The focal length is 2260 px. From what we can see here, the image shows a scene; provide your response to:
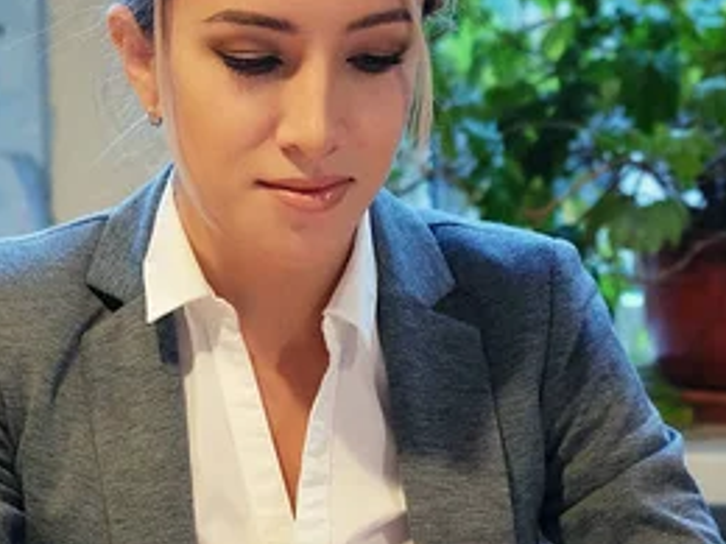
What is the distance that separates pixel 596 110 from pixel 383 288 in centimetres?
74

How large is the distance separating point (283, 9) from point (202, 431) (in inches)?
12.5

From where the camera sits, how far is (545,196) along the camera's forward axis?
232 cm

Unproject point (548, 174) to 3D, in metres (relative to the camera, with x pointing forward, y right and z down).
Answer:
(2.29, 0.19, -0.10)

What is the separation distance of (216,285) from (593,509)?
1.00 ft

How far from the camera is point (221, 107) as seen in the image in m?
1.41

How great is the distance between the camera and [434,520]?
5.01 feet

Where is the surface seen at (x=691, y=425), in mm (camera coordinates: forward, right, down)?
(2358, 342, 160)

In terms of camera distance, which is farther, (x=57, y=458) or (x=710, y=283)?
(x=710, y=283)

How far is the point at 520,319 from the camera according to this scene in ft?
5.23

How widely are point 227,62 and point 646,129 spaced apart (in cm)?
91

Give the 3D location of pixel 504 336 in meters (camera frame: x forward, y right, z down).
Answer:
(1.59, 0.10, 0.05)

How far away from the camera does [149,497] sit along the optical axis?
1499mm

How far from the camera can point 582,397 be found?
62.1 inches

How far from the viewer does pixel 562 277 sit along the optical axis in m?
1.62

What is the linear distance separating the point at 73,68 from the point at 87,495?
1.09 metres

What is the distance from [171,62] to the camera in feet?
4.75

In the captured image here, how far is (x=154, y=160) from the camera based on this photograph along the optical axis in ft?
8.12

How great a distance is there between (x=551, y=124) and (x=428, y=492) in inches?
32.1

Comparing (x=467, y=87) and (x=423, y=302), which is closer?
(x=423, y=302)

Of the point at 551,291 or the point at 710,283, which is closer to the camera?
the point at 551,291
